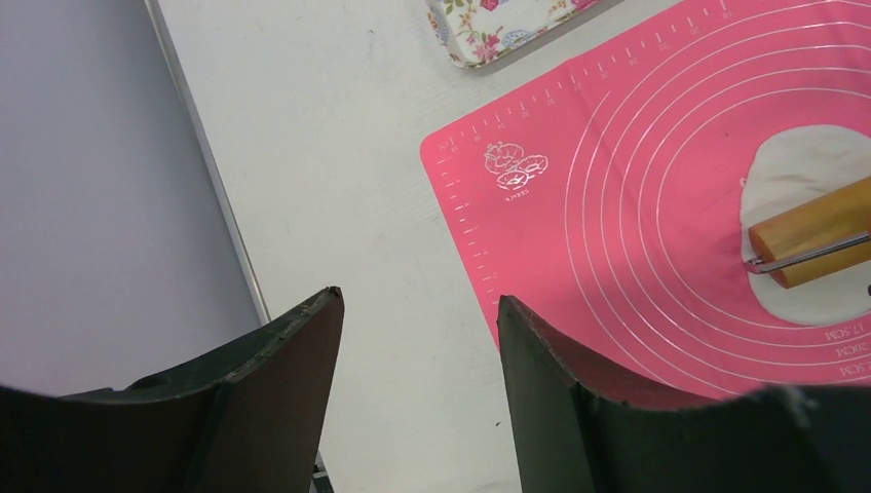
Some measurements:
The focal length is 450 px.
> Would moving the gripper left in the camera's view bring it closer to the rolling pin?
no
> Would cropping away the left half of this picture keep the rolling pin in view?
yes
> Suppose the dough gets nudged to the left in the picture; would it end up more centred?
yes
